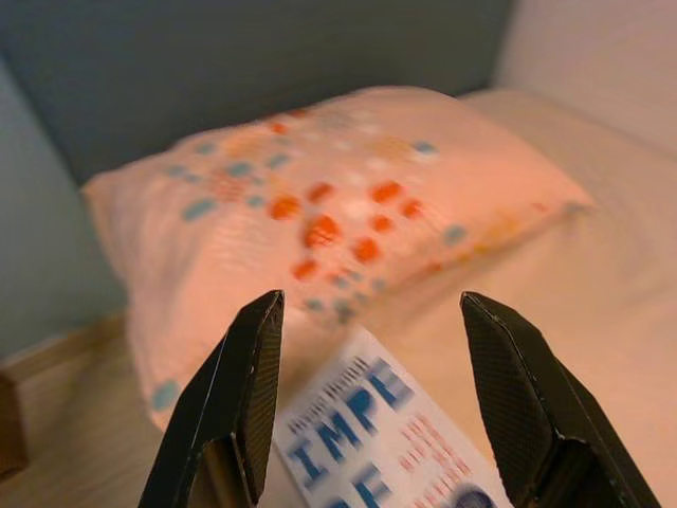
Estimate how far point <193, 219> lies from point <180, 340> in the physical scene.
The Euclidean distance from point <180, 340> to point <193, 219> measures 13.2 cm.
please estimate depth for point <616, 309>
Judging by eye, point <616, 309> is 53.0 cm from the camera.
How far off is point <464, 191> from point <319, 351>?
The 3D distance between point <319, 351> and point <464, 191> comes to 25.5 cm.
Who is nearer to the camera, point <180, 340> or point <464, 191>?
In the comparison between point <180, 340> and point <464, 191>, the closer to the camera is point <180, 340>.
